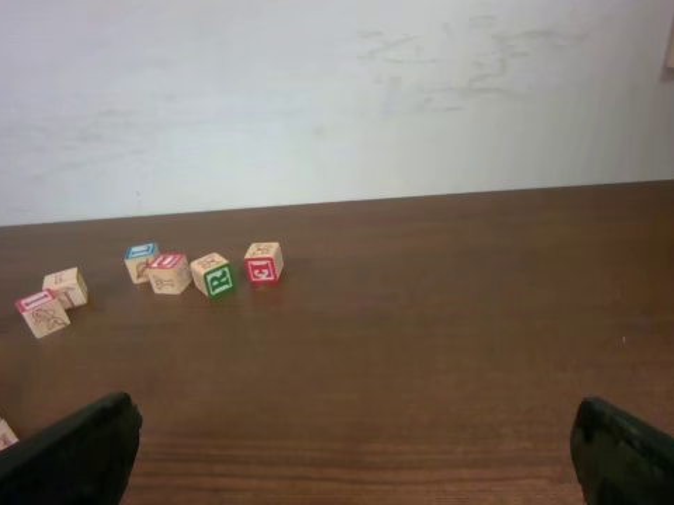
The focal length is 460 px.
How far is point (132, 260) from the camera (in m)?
0.478
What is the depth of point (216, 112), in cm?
58.3
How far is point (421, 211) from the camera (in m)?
0.588
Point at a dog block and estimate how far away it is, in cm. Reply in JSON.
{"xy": [264, 261], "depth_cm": 45.6}
